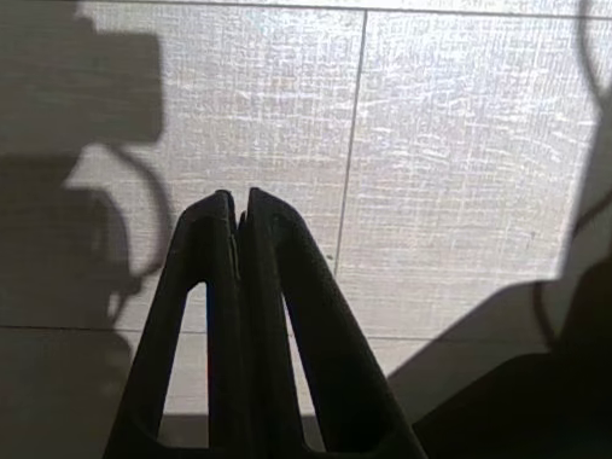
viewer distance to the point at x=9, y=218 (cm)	43.7
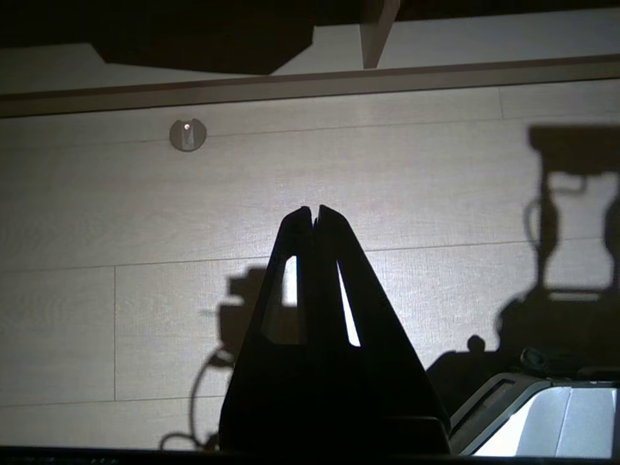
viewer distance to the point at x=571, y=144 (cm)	68.3
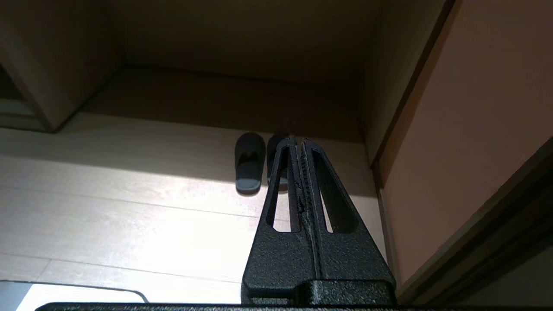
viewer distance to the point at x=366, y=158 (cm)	104.3
